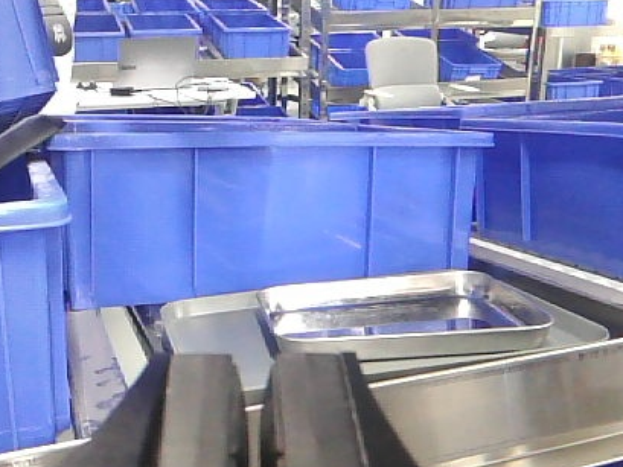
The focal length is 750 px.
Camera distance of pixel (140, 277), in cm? 76.1 centimeters
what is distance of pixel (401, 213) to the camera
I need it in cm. 85.2 centimeters
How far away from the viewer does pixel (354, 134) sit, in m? 0.794 meters
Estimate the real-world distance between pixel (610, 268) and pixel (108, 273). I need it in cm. 54.1 centimeters
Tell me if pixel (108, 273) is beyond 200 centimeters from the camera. No
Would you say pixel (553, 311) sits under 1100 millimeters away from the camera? Yes
